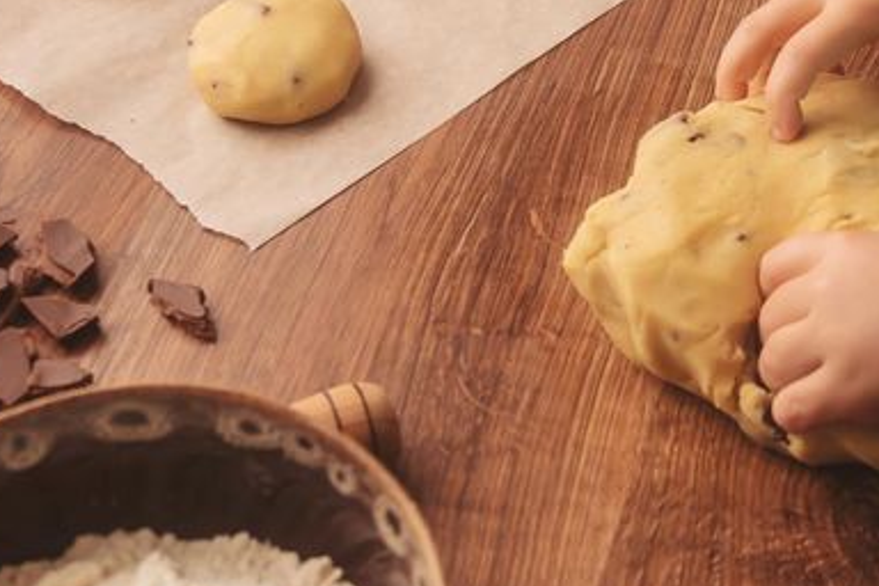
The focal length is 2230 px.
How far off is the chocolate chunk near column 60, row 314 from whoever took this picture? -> about 0.951 m
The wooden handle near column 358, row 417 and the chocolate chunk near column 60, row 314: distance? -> about 0.157 m
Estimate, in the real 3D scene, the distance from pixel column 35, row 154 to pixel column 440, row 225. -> about 0.194 m
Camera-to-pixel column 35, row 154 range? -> about 1.032 m
